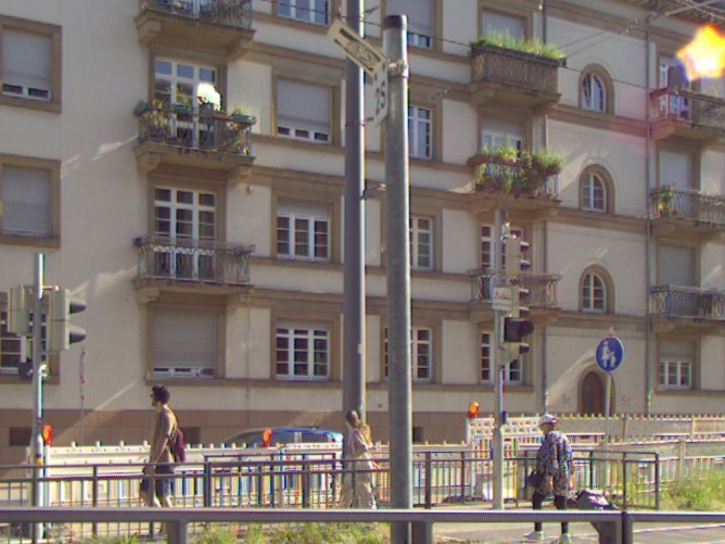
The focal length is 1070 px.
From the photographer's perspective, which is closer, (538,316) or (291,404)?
(291,404)

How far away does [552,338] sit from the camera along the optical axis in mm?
34819

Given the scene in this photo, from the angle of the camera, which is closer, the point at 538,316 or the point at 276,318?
the point at 276,318

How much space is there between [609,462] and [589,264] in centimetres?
1723

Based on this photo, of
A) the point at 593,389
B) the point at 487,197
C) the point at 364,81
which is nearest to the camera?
the point at 364,81

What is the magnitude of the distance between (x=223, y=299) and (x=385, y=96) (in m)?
25.4

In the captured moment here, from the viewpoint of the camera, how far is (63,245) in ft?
84.0

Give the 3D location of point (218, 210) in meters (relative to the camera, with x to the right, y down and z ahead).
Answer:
(-3.82, -1.56, 28.22)

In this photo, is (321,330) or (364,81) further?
(321,330)

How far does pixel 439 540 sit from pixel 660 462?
9.78m

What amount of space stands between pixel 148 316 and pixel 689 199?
21.1 m

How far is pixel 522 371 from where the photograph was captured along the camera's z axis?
111ft

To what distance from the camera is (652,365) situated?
3755cm

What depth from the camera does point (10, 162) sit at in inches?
994

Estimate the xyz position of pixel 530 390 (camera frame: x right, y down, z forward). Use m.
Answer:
(5.19, 3.59, 34.05)

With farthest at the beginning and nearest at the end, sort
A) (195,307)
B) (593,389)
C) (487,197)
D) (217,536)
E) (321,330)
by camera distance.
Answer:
(593,389)
(487,197)
(321,330)
(195,307)
(217,536)

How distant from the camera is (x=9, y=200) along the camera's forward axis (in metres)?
25.1

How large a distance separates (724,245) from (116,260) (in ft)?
77.9

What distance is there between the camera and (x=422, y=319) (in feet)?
105

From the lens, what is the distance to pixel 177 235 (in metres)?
26.7

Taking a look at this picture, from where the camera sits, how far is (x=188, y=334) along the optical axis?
2751cm

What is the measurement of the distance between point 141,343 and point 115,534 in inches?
603

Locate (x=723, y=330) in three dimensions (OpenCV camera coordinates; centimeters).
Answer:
(1282, 211, 3971)
